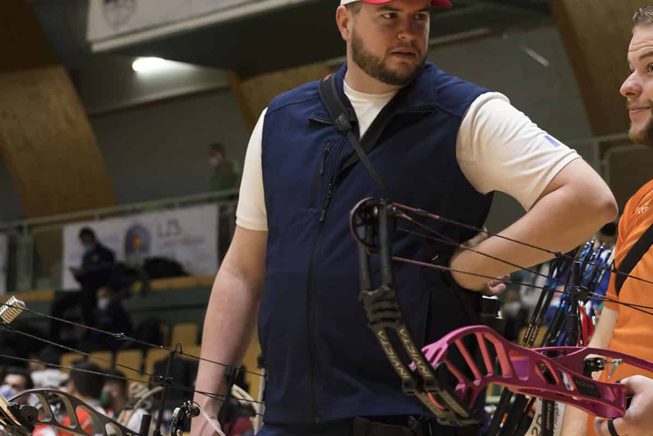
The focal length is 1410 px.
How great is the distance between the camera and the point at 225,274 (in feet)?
9.57

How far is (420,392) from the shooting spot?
6.82 ft

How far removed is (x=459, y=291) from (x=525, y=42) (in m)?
13.5

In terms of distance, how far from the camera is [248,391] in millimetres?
4439

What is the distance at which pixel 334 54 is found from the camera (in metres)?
15.1

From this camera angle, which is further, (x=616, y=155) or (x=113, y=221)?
(x=113, y=221)

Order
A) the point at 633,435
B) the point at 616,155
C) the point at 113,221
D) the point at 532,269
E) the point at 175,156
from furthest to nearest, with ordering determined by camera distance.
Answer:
the point at 175,156
the point at 113,221
the point at 616,155
the point at 532,269
the point at 633,435

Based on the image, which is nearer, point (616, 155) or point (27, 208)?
point (616, 155)

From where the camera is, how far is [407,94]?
2724mm

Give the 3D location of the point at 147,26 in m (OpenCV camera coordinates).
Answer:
(-1.73, -1.86, 13.77)

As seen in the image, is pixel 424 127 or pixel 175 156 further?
pixel 175 156

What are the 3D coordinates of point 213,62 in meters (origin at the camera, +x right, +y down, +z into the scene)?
(-1.26, -1.74, 15.88)

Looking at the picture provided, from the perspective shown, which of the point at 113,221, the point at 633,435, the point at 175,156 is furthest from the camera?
the point at 175,156

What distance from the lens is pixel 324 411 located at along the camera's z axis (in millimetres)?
2521

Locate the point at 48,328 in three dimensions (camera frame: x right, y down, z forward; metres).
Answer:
(-2.55, 1.01, 13.04)

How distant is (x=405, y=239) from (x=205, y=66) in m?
13.8

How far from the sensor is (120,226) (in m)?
15.1

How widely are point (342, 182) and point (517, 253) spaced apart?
359 millimetres

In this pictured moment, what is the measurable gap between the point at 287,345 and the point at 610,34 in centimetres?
1043

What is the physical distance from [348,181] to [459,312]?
32 cm

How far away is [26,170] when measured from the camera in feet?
56.9

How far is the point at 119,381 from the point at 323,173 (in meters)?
5.68

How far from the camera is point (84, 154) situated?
1758 centimetres
